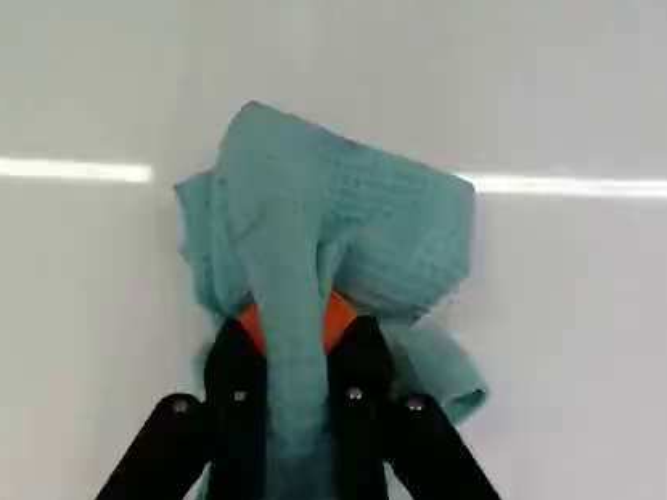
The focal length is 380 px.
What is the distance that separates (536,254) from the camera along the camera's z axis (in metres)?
0.238

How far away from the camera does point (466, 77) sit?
262 mm

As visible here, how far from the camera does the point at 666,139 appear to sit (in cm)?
26.5

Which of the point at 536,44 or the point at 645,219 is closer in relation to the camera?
the point at 645,219

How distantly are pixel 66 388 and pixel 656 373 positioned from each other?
1.054 feet

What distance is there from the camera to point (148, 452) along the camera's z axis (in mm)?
104

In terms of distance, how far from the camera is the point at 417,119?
25.1 cm

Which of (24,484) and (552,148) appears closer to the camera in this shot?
(24,484)

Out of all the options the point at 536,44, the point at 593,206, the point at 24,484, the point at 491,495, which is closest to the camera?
the point at 491,495

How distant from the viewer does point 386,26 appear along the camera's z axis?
0.265 meters

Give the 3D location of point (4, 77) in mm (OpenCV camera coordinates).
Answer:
(-220, -115, 230)

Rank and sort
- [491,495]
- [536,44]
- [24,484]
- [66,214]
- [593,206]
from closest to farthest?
[491,495] → [24,484] → [66,214] → [593,206] → [536,44]

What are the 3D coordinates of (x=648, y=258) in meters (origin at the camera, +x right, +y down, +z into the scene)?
(0.185, 0.004, 0.245)

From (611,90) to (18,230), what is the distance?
0.389m

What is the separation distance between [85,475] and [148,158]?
0.177 m

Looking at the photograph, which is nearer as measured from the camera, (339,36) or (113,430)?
(113,430)

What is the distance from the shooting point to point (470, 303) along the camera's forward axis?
0.227m

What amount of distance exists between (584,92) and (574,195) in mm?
76

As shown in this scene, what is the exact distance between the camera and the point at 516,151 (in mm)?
253

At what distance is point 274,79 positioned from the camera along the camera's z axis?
9.77 inches

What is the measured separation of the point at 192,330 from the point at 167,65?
0.576ft

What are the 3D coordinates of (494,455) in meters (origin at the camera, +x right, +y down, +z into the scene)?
(0.081, 0.105, 0.207)

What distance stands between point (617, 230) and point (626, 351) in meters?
0.071
